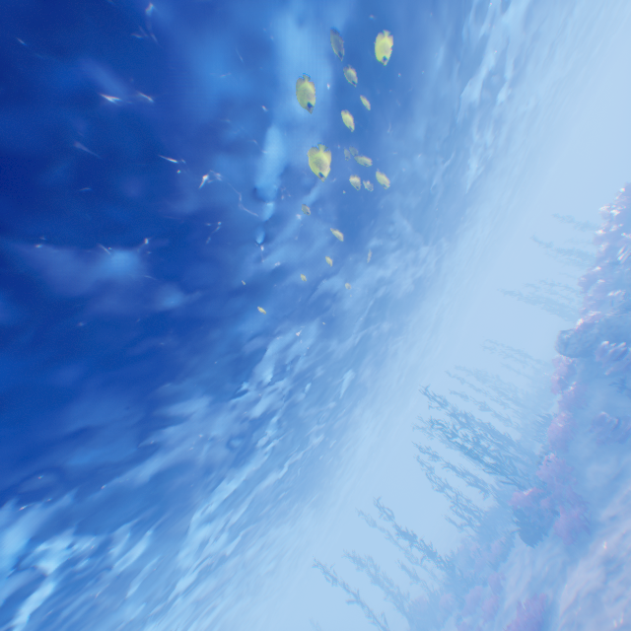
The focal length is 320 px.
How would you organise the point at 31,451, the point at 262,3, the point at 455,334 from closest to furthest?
the point at 262,3, the point at 31,451, the point at 455,334

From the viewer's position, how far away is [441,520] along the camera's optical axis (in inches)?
1772

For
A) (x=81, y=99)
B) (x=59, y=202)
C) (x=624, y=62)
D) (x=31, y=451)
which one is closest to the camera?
(x=81, y=99)

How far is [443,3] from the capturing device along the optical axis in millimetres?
10625

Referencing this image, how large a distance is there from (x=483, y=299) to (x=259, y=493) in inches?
2912

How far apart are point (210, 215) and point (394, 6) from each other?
813cm

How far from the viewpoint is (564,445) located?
14906 millimetres

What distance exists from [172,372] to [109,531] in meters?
6.10

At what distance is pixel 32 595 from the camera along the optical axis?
8.93 metres

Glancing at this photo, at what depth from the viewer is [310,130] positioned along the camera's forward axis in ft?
28.7

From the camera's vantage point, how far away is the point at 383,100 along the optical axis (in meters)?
10.6

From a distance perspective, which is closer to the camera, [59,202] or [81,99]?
[81,99]

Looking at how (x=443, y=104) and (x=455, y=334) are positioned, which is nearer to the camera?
(x=443, y=104)

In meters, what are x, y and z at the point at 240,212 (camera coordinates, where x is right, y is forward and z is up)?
(-1.97, 8.23, 2.69)

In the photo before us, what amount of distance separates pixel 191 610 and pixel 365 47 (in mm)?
29970

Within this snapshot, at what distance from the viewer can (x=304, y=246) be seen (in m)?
11.1

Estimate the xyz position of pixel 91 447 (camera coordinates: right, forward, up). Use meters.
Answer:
(-5.75, 8.09, -3.38)

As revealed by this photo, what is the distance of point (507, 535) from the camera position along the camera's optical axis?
1855 centimetres

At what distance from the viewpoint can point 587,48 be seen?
32.0 meters

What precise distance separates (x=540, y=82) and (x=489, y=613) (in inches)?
1382

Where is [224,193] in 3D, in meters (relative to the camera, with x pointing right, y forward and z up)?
(-2.20, 7.60, 2.93)

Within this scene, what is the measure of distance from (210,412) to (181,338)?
394 centimetres

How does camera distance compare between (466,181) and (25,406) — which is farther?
(466,181)
